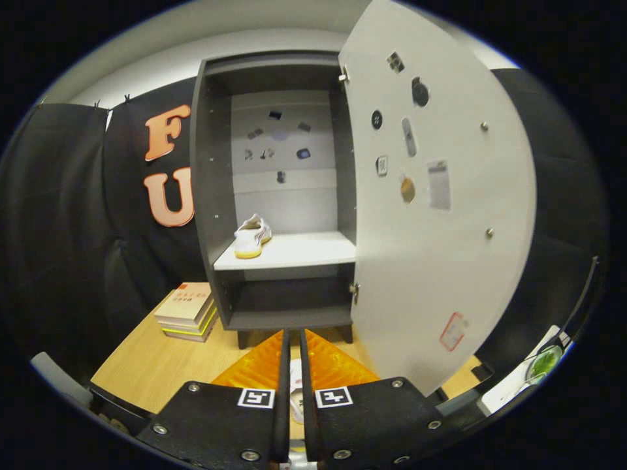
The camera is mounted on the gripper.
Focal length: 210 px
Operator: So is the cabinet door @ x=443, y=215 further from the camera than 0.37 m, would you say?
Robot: No
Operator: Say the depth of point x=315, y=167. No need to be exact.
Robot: Roughly 0.70 m
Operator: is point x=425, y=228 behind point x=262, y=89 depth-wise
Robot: No
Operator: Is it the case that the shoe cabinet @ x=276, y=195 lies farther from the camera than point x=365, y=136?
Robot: Yes
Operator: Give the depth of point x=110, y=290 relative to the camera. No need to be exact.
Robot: Roughly 0.68 m
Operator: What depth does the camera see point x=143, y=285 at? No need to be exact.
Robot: Roughly 0.87 m
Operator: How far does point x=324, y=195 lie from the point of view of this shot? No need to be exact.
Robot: Roughly 0.72 m
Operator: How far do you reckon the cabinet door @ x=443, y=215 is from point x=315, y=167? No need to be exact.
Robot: Roughly 0.58 m
